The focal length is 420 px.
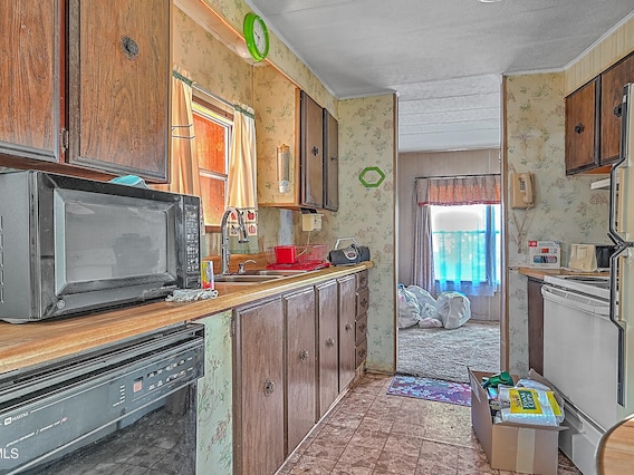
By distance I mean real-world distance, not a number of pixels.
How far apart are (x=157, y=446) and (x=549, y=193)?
3.20m

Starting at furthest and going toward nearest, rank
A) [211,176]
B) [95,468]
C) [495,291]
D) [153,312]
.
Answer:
[495,291] > [211,176] > [153,312] > [95,468]

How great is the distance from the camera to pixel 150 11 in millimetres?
1503

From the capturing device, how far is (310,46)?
277 cm

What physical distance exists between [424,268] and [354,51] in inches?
155

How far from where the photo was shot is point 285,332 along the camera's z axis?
197 cm

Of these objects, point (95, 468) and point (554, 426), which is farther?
point (554, 426)

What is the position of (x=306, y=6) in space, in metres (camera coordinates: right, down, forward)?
(-0.06, -1.25, 2.27)

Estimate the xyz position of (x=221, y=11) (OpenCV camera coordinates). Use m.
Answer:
(-0.44, -1.05, 1.95)

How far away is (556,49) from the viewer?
2.86 meters

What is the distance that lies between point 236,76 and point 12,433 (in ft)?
8.04

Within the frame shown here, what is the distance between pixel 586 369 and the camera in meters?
2.10

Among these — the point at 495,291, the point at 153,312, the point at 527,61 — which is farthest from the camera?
the point at 495,291

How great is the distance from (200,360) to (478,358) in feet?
11.2

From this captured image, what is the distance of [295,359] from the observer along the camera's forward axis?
208 centimetres

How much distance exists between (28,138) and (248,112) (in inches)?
72.0

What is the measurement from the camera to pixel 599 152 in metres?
2.76

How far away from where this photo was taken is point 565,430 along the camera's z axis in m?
2.24

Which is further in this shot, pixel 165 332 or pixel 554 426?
pixel 554 426

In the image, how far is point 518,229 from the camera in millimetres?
3324

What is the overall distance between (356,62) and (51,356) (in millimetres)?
2809

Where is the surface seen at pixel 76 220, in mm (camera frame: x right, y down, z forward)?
(-583, -42, 1021)

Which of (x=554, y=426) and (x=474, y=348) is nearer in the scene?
(x=554, y=426)
